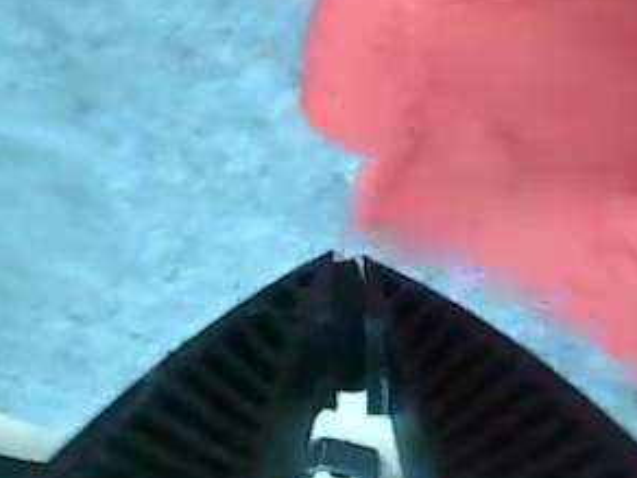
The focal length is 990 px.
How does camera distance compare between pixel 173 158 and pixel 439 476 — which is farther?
pixel 173 158

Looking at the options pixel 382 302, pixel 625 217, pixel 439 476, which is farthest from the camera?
pixel 625 217

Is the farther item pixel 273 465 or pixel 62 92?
pixel 62 92

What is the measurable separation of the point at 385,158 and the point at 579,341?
0.215ft

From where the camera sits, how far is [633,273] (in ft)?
0.560

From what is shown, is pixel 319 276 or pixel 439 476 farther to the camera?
pixel 319 276

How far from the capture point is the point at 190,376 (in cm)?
11.0

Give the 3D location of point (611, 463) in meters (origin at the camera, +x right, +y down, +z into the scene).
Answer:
(0.028, 0.021, 0.094)

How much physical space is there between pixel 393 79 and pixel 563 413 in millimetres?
56

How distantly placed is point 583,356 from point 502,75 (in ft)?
0.267

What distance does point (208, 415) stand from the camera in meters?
0.104

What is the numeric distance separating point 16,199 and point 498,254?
80 millimetres

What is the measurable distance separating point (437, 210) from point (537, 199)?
1.6 cm

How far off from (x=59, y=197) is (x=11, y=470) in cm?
10.8

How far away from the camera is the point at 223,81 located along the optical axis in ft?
0.465

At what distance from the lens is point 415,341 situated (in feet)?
0.380

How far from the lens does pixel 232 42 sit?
13.6cm

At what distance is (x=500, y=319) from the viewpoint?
18.6 centimetres

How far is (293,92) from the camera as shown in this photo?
0.467 feet

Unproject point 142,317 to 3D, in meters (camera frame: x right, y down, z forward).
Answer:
(-0.033, 0.015, 0.195)

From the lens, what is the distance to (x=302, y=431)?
0.377ft

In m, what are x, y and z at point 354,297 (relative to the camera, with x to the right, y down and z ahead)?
(0.005, 0.007, 0.127)

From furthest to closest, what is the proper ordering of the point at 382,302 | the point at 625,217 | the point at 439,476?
the point at 625,217 > the point at 382,302 > the point at 439,476
